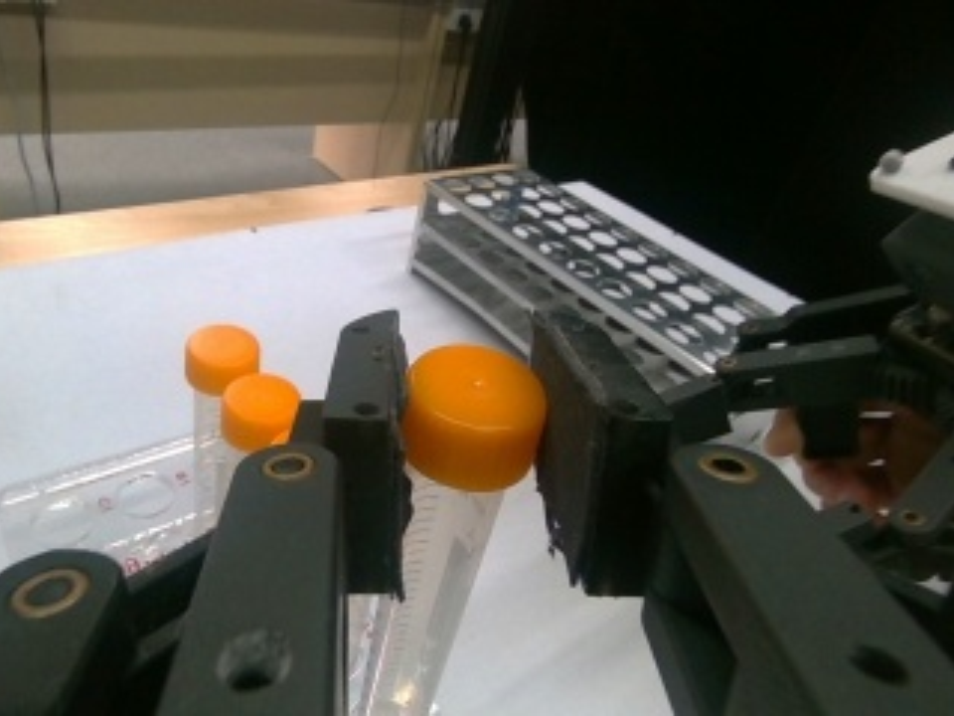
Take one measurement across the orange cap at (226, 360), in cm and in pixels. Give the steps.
True size ≈ 1.9 cm
Edges: (186, 360), (257, 360)
Size in pixels = 257 − 186 = 71 px
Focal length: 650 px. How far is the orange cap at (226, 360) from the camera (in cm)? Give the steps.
Depth = focal length × true size / size in pixels = 650 × 1.9 / 71 = 17.4 cm
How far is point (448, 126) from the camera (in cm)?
193.4
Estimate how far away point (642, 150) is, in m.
1.335
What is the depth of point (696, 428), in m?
0.227
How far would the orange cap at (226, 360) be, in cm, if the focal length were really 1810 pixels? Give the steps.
Depth = focal length × true size / size in pixels = 1810 × 1.9 / 71 = 48.4 cm
